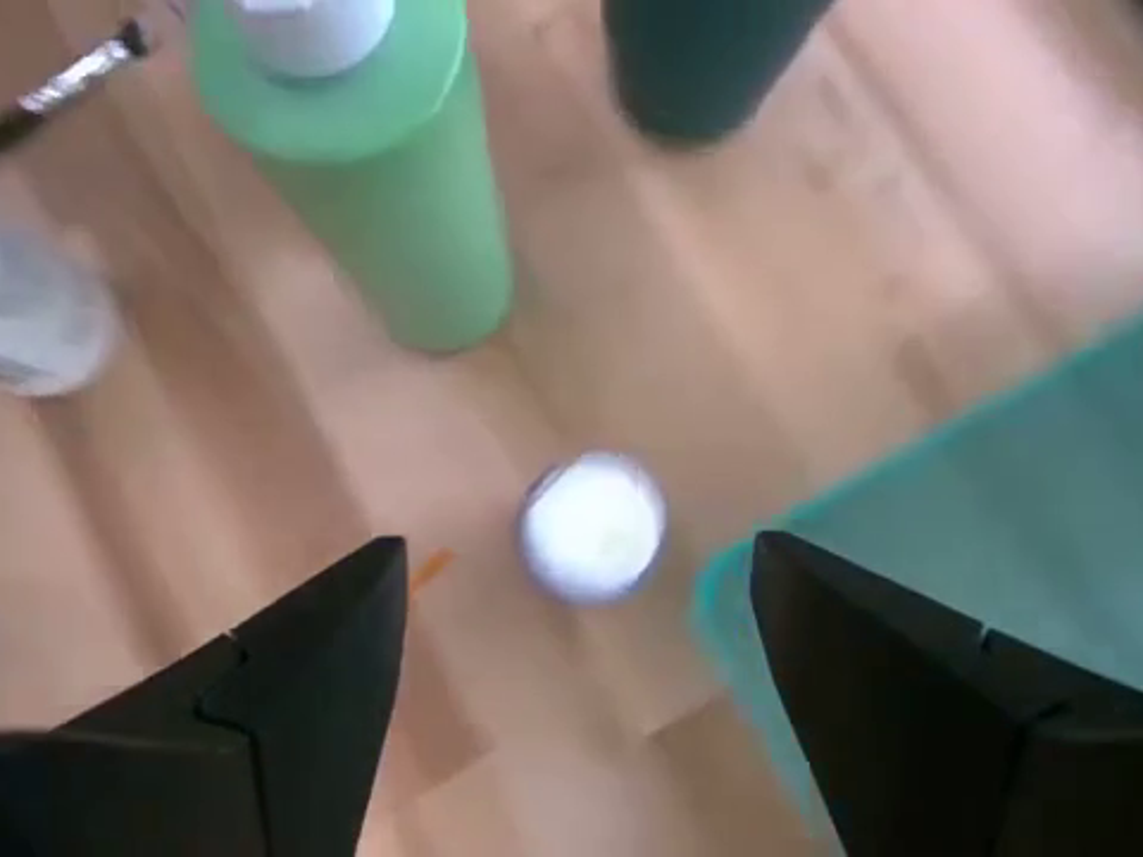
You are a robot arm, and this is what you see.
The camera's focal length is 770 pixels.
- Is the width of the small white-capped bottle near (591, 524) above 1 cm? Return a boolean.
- true
